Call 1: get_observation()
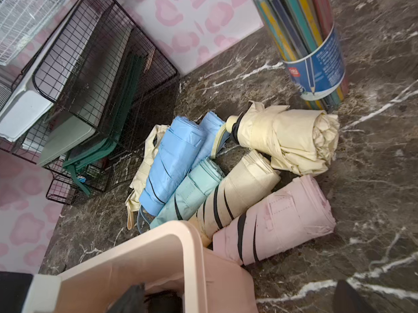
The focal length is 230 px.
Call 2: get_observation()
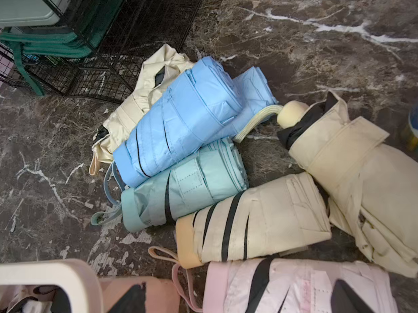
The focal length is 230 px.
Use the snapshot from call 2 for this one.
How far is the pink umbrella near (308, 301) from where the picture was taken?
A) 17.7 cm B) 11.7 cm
A) 17.7 cm
